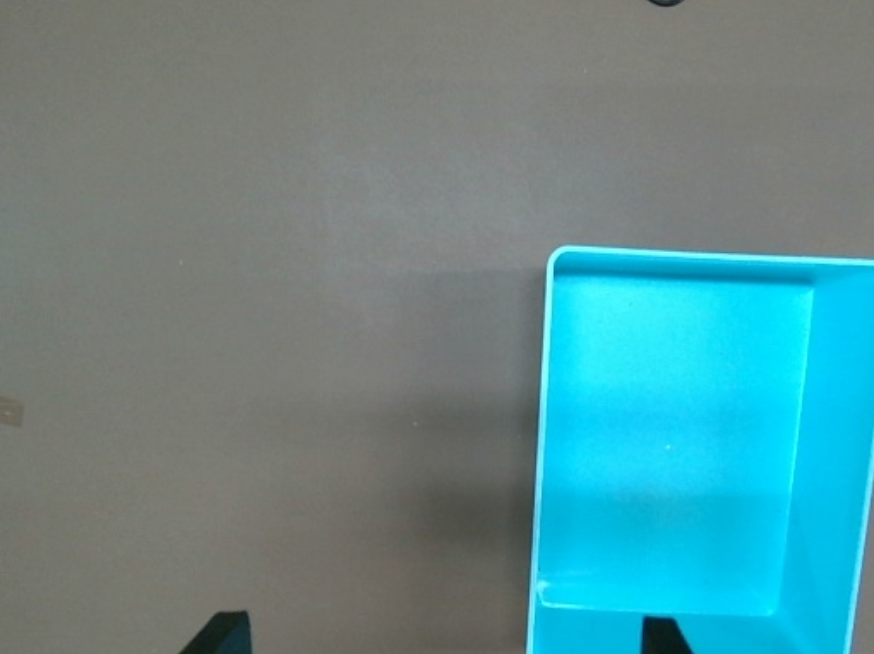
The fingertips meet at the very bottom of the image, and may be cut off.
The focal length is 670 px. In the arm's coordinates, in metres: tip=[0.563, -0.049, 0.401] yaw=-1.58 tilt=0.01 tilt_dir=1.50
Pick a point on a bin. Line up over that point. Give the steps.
Bin: pixel (847, 461)
Spot straight below the gripper: (484, 409)
Gap right in the image ~ 0.273 m
Gap up in the image ~ -0.033 m
Image right, in the arm's axes = (cos(yaw), sin(yaw)) = (cos(-1.58), sin(-1.58)) = (-0.009, -1.000)
Image up, in the arm's axes = (-sin(yaw), cos(yaw)) = (1.000, -0.009)
Move = gap right * image right + gap up * image up = 0.273 * (-0.009, -1.000) + (-0.033) * (1.000, -0.009) = (-0.035, -0.273) m
Goal = tip + move = (0.563, -0.049) + (-0.035, -0.273) = (0.528, -0.322) m
Distance to move = sqrt((-0.035)**2 + (-0.273)**2) = 0.275 m
Lined up already (within 0.02 m)? 0.275 >= 0.02, so no
